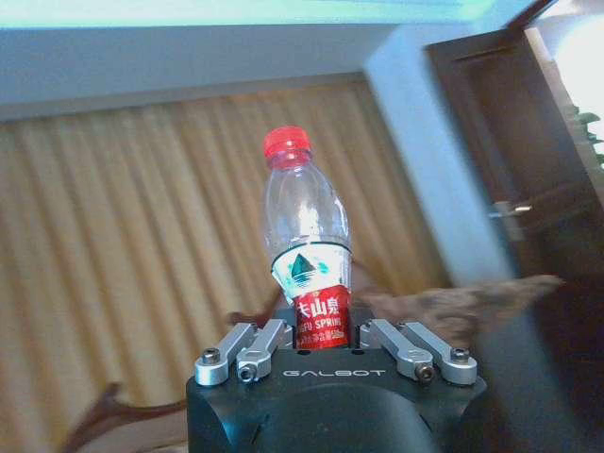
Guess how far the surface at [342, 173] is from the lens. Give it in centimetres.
287.7 cm
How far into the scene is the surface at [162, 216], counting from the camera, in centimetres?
219.9 cm
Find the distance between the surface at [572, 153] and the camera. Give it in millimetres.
2313 mm
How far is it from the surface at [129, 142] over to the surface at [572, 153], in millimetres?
2736 mm
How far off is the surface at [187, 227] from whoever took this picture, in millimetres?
2233 mm
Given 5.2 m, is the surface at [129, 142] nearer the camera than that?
yes
